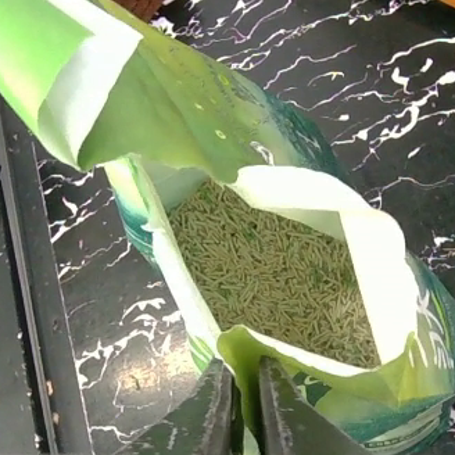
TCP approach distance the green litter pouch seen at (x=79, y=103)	0.9 cm
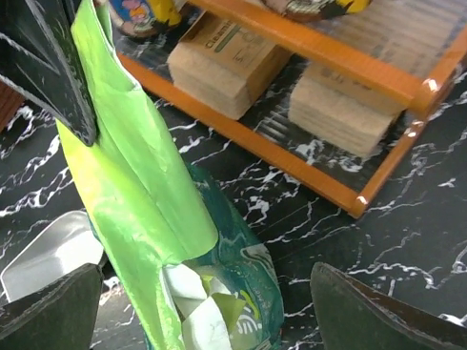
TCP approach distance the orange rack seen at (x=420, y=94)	14.5 cm
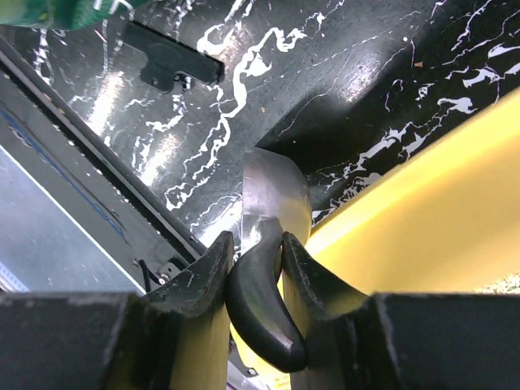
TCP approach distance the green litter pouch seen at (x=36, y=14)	12.1 cm
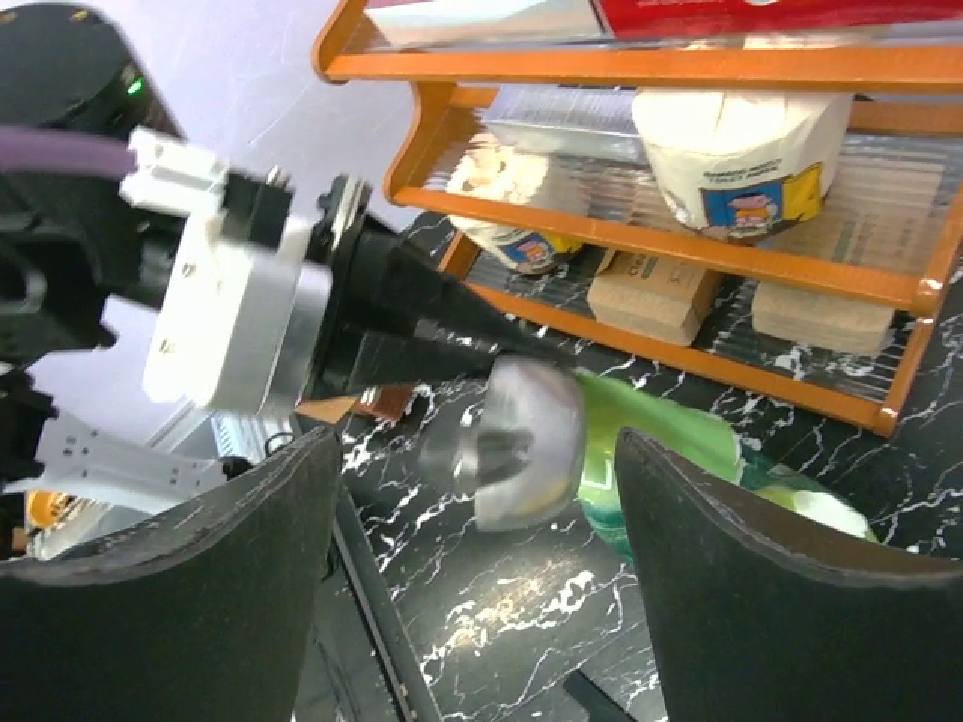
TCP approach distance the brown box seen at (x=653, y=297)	30.8 cm
